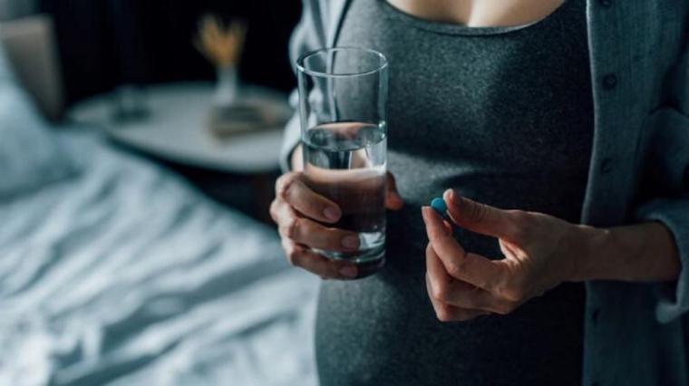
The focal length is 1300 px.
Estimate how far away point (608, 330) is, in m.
0.894
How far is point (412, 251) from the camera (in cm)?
89.1
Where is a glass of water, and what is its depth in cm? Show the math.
Location: (347, 143)
Edge pixels: (334, 47), (363, 275)
Apparent span = √((363 - 334)² + (275 - 47)²) = 230 px
Actual span ≈ 15.0 cm
Distance = focal length · actual span / apparent span = 1300 · 15.0 / 230 = 84.8 cm
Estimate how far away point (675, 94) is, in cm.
84.6
